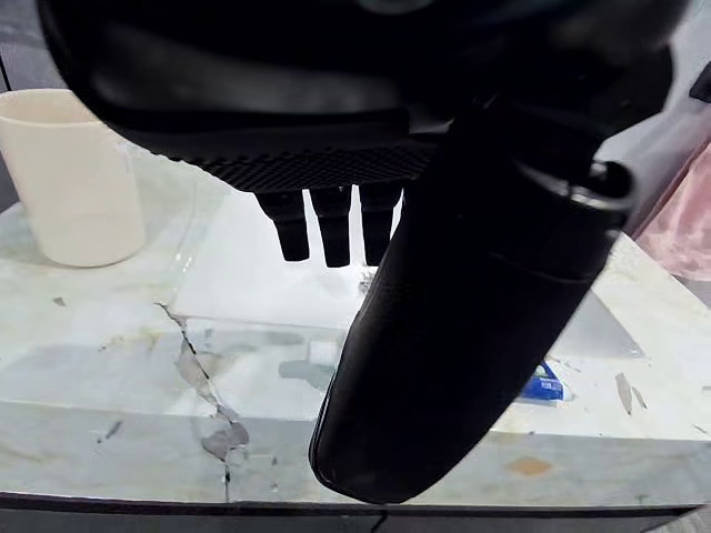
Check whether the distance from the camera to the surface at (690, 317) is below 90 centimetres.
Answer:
Yep
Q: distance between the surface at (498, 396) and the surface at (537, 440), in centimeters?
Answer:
22.1 centimetres
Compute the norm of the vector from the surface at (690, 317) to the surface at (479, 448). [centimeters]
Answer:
34.8 centimetres
